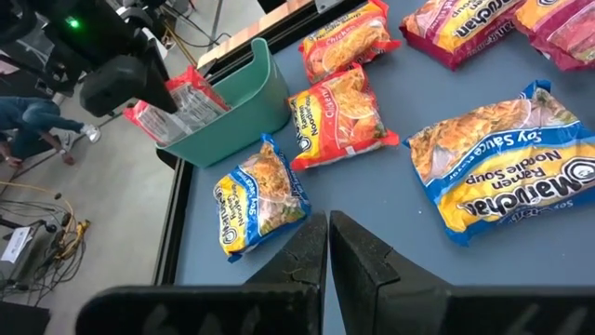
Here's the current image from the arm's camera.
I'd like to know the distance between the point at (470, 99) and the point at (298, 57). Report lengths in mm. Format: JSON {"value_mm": 303}
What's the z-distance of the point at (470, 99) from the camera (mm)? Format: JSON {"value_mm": 309}
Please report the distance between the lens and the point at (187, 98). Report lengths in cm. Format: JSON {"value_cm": 36.6}
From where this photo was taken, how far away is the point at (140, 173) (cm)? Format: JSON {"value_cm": 238.8}
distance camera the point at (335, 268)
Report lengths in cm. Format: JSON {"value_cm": 9.1}
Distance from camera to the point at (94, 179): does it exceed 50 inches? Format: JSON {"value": true}
